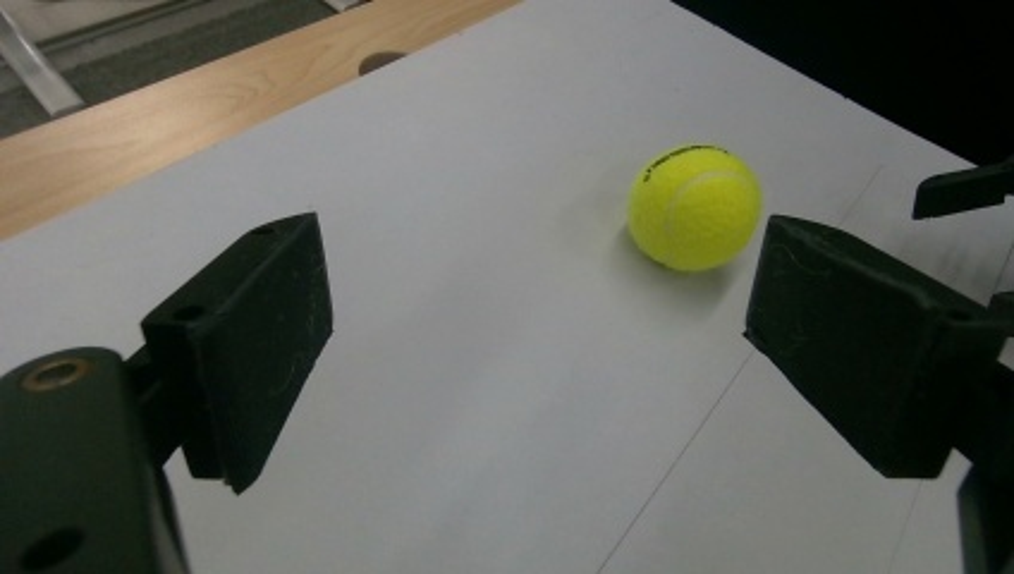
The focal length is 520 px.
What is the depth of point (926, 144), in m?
0.403
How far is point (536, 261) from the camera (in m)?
0.285
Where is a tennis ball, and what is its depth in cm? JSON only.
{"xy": [694, 194], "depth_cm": 24.7}
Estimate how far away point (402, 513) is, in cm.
20.5
